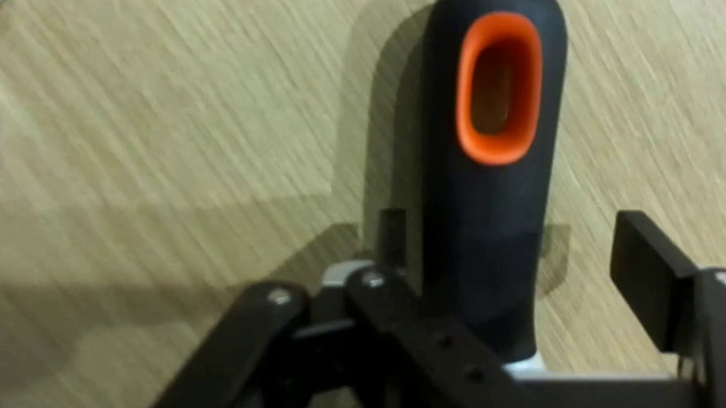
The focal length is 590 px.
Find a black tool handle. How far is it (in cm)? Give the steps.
Position in the image: (492, 216)
Endpoints: (422, 159), (551, 173)
Apparent span = √((551 − 422)² + (173 − 159)²) = 130 px
Actual span ≈ 3.6 cm
Distance = focal length × actual span ÷ apparent span = 590 × 3.6 ÷ 130 = 16.3 cm
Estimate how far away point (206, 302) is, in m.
0.197
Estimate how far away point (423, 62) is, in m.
0.160
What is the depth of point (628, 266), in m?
0.153
